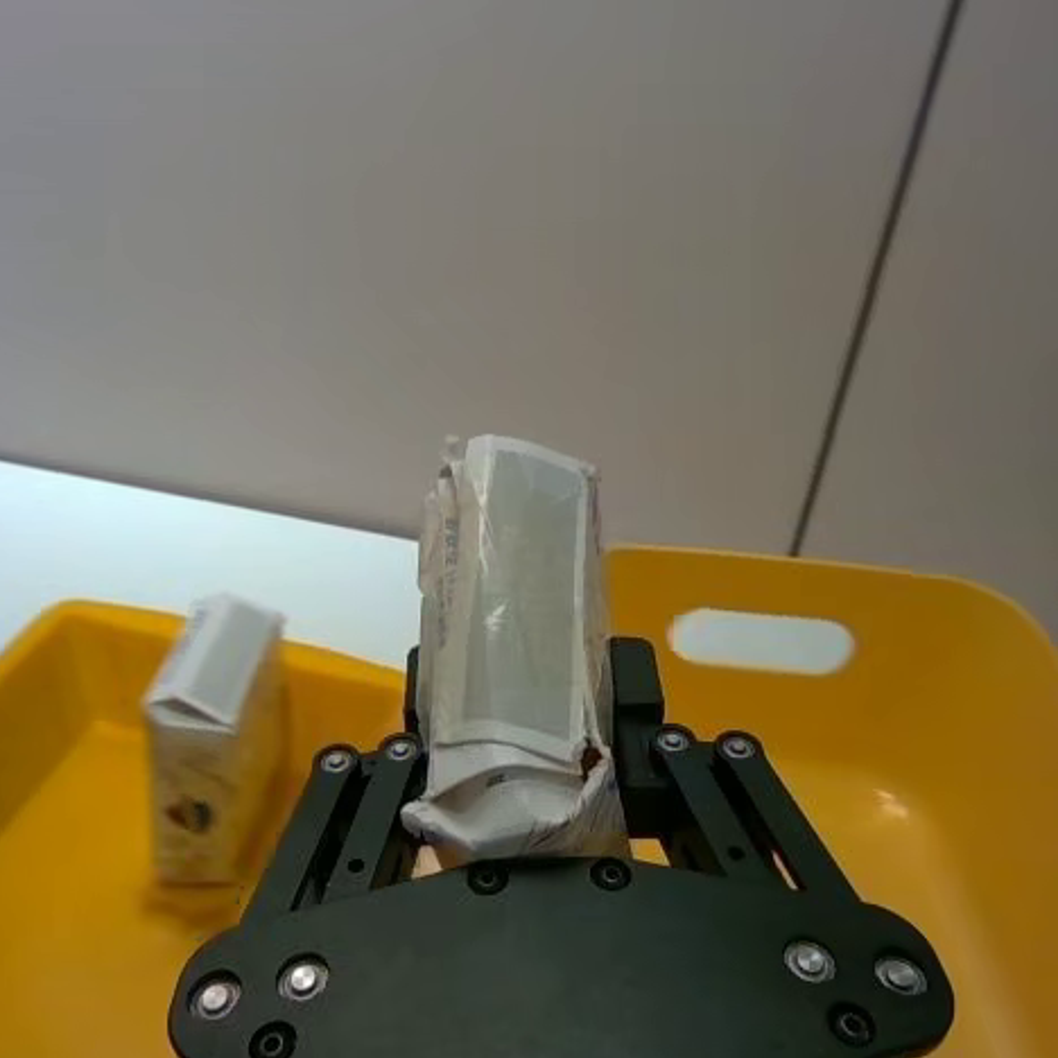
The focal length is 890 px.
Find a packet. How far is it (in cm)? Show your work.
Location: (512, 613)
Edge pixels: (495, 436), (515, 852)
Size in pixels = √((515 - 495)² + (852 - 436)²) = 416 px
Actual size ≈ 6.2 cm
Distance = focal length × actual size / size in pixels = 890 × 6.2 / 416 = 13.3 cm
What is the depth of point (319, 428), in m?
0.550
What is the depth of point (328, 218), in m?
0.464
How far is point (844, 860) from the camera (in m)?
0.396
